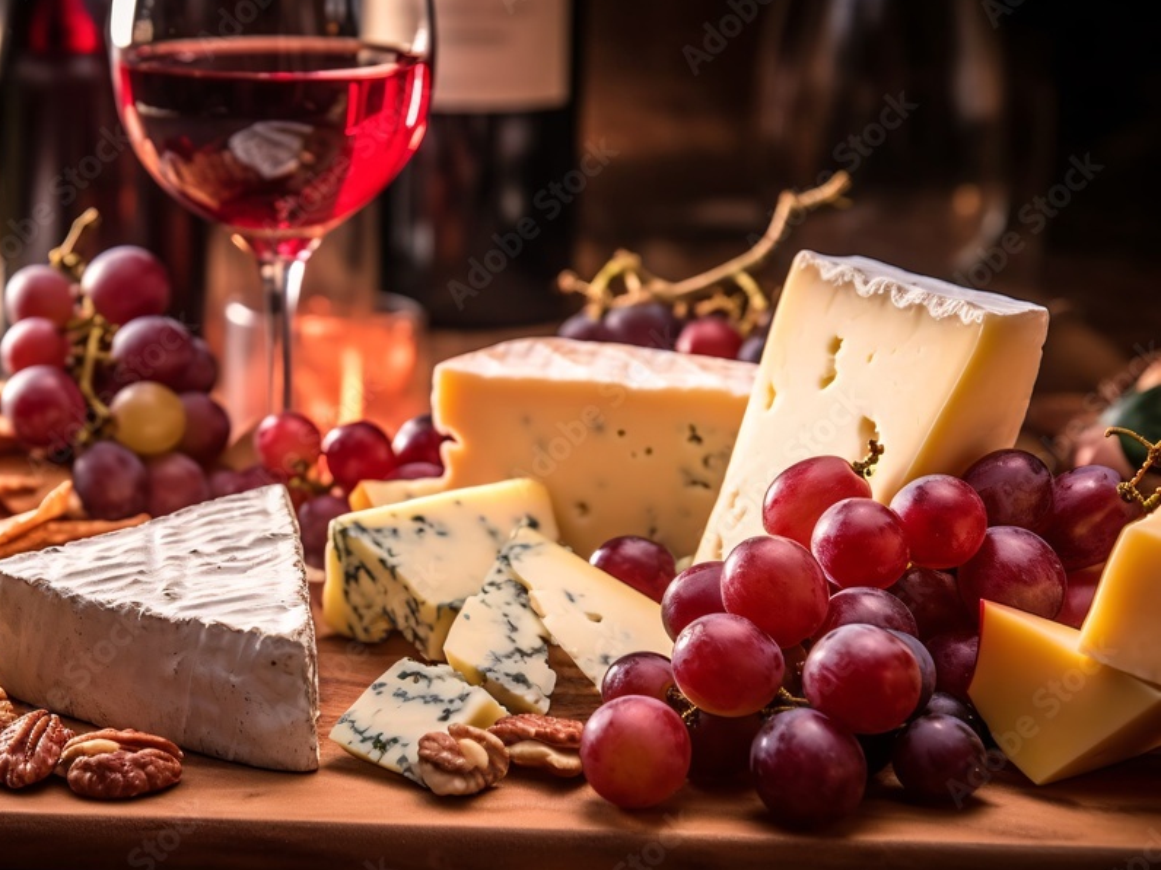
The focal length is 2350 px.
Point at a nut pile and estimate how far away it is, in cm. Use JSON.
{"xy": [64, 758], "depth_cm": 59.5}
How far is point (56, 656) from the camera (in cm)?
63.0
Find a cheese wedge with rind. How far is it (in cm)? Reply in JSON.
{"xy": [877, 382], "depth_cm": 67.1}
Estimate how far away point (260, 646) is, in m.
0.600
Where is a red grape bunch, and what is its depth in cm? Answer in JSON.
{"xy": [848, 630], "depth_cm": 58.2}
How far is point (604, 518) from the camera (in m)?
0.754
